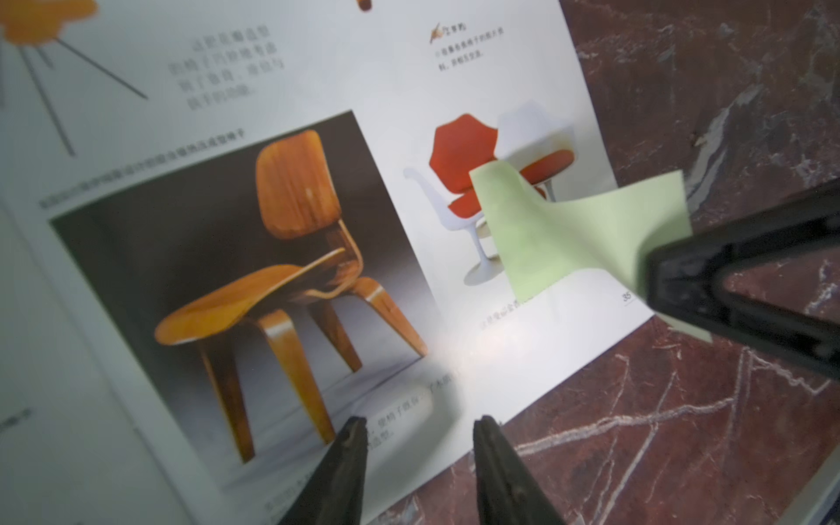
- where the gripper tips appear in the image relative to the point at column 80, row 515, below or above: Above
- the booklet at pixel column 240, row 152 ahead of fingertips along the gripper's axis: 29 millimeters
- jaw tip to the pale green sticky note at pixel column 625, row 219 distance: 84 millimeters
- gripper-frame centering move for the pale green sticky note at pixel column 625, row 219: Right by 56 millimeters, up by 61 millimeters
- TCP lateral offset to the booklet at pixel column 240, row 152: Left by 53 millimeters
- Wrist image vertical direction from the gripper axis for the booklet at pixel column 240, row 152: Up
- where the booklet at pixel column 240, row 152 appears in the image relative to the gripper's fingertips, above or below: Above
